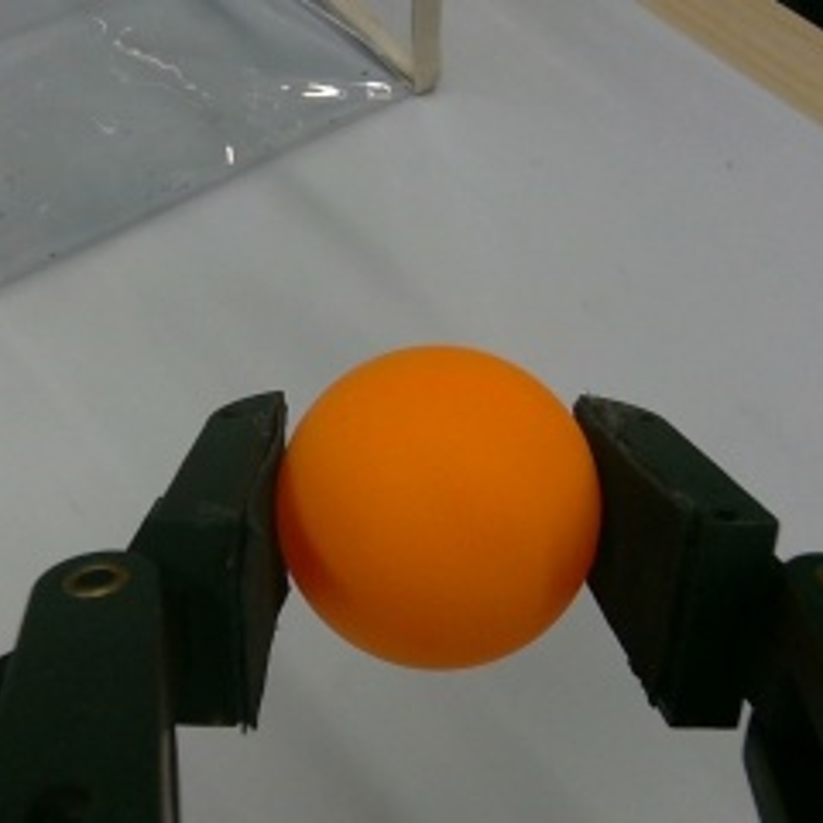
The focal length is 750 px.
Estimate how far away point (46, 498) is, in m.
0.185
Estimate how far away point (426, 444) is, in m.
0.072
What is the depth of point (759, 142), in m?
0.277
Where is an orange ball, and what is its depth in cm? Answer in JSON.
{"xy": [437, 502], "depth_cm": 7.1}
